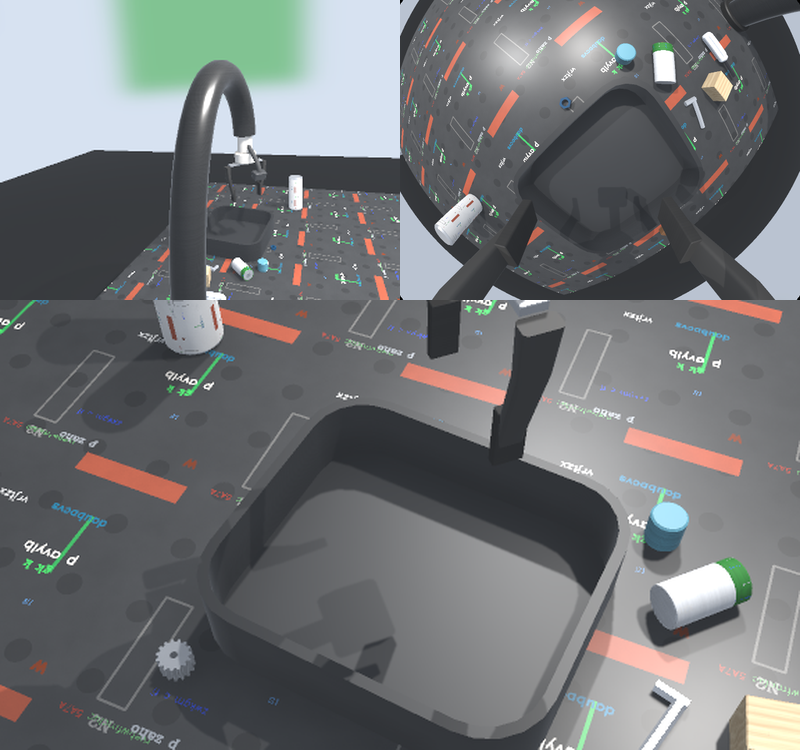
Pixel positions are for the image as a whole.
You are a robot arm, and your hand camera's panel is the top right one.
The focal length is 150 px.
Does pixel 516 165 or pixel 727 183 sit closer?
pixel 516 165

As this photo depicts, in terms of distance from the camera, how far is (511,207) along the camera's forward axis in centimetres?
27.8

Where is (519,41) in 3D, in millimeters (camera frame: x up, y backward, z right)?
(183, -189, -137)

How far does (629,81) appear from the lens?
0.544ft

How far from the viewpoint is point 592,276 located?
35.9 cm

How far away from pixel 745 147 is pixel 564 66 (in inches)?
16.77

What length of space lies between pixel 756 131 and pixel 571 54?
454 mm

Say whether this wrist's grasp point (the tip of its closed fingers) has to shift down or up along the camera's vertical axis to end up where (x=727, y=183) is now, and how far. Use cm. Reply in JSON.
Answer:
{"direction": "down", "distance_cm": 3.9}

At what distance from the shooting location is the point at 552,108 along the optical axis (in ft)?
0.741

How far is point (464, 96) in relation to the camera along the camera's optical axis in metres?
0.208

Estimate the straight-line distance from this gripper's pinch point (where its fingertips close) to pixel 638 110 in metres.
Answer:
0.177

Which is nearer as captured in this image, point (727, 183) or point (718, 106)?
point (718, 106)

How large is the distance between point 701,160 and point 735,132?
0.377 ft

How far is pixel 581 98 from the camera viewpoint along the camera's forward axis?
0.732 feet

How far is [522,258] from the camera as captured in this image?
33.4 cm

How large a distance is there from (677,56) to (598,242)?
0.370 meters

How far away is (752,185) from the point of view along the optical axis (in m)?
1.359

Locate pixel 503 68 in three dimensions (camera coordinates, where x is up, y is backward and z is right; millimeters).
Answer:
(140, -201, -165)

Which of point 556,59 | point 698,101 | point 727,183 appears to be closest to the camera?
point 556,59

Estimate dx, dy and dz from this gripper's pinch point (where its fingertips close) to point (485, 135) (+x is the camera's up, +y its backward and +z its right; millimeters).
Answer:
(70, -136, -212)

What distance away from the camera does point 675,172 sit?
0.260m

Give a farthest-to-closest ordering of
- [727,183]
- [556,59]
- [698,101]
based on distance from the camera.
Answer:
1. [727,183]
2. [698,101]
3. [556,59]

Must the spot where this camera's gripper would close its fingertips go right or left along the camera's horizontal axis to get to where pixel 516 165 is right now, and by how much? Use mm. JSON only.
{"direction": "left", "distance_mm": 150}

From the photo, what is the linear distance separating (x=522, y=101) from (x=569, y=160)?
0.413ft

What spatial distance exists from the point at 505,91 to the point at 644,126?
239 mm

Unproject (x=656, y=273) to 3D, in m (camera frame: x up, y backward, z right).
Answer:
(-1.923, -1.742, 0.881)
